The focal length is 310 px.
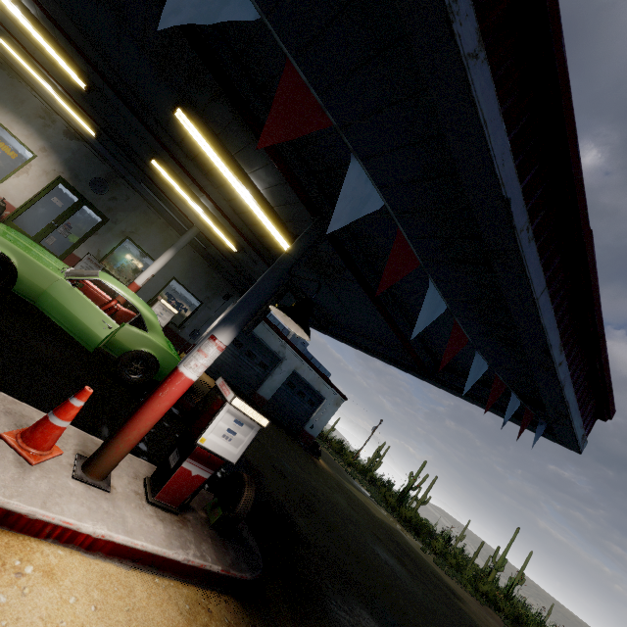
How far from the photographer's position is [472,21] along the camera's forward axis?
1581 mm

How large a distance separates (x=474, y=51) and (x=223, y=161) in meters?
4.15

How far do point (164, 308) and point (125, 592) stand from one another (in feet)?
26.9

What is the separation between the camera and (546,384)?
338 cm

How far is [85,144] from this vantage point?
11156 mm

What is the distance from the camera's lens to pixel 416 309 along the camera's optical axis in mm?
4707

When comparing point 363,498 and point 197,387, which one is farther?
point 363,498

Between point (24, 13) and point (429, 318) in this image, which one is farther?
point (24, 13)

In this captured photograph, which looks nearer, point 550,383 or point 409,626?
point 550,383

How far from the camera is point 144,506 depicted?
11.5ft

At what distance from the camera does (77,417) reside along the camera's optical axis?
441cm

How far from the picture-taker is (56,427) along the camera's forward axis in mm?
3029

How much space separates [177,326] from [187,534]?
11.6 meters

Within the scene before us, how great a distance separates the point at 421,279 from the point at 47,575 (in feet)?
14.6

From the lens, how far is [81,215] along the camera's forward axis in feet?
38.0

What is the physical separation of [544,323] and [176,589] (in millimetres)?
4344

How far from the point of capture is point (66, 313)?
584 cm

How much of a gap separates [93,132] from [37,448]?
412 inches

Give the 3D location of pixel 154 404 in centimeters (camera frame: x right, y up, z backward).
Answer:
(-173, -98, -340)

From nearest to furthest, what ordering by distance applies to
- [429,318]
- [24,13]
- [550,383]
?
1. [429,318]
2. [550,383]
3. [24,13]

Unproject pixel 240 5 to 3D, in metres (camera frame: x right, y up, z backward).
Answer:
(-0.29, 1.23, -1.25)

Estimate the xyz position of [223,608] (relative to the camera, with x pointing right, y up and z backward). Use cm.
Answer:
(-97, -320, -339)

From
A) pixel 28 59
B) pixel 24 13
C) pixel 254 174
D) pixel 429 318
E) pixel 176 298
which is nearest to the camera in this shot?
pixel 429 318
